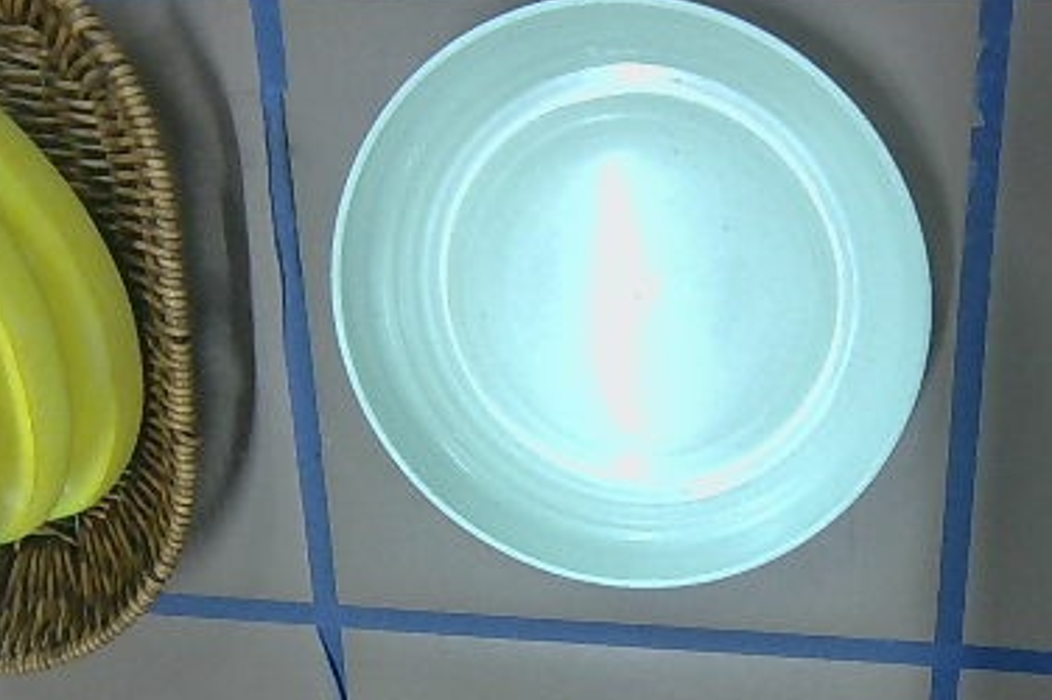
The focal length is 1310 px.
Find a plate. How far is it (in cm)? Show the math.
Position in the image: (630, 287)
Edges: (334, 289), (930, 289)
Apparent size = 930 − 334 = 596 px
Real size ≈ 19.6 cm
Distance = focal length × real size ÷ apparent size = 1310 × 19.6 ÷ 596 = 43.1 cm
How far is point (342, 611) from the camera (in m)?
0.505
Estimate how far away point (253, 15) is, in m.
0.433
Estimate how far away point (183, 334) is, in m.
0.433
